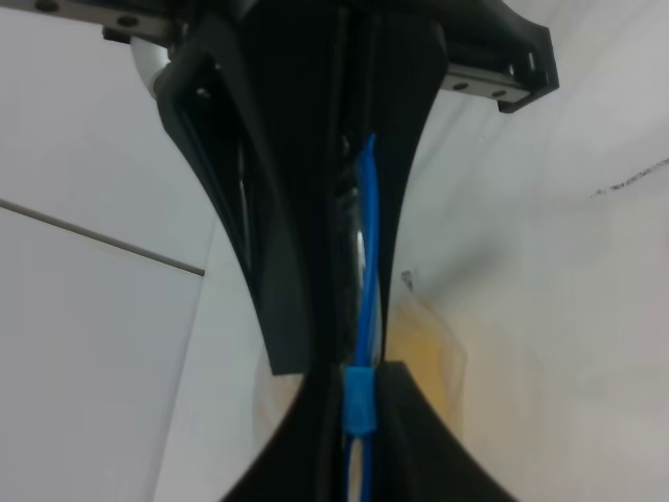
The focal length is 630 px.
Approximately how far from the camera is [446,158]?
338 millimetres

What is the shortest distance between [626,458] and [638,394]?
0.02 m

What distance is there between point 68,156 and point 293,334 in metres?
0.40

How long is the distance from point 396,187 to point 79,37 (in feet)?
1.45

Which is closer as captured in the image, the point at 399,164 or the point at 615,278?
the point at 399,164

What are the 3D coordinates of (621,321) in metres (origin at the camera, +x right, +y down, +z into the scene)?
(0.104, 0.027, 0.232)

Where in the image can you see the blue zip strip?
(366, 240)

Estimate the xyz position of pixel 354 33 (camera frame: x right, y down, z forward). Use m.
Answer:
(0.004, -0.041, 0.123)

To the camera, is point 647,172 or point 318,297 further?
point 647,172

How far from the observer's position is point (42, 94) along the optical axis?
46.8 cm

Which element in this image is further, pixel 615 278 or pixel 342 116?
pixel 615 278

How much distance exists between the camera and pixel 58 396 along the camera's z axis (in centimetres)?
44.6

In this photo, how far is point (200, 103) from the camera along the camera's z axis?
137 millimetres

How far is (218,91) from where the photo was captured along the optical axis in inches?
5.36

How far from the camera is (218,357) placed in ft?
1.52

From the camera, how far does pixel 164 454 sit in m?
0.48

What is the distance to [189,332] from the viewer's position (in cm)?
50.6

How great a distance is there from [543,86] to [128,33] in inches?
4.22
